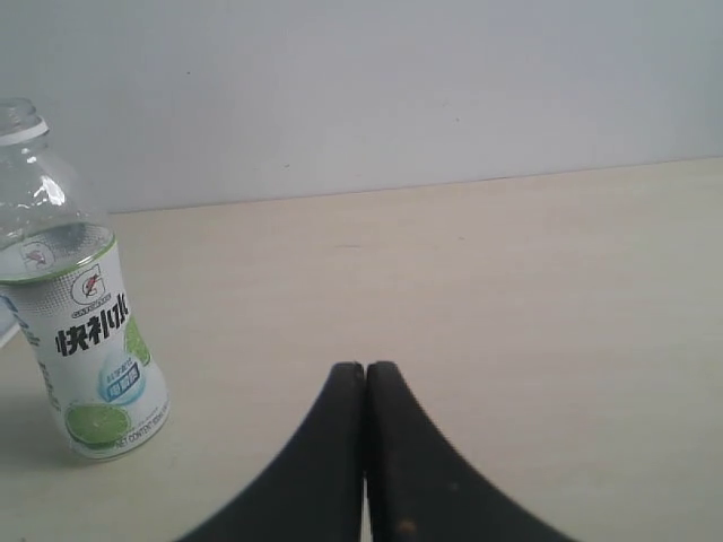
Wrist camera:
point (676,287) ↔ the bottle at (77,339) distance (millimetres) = 466
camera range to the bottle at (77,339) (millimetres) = 324
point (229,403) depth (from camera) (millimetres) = 407
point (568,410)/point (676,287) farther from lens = point (676,287)
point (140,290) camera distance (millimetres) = 555
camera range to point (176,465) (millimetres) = 362
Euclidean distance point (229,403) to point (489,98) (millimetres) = 460
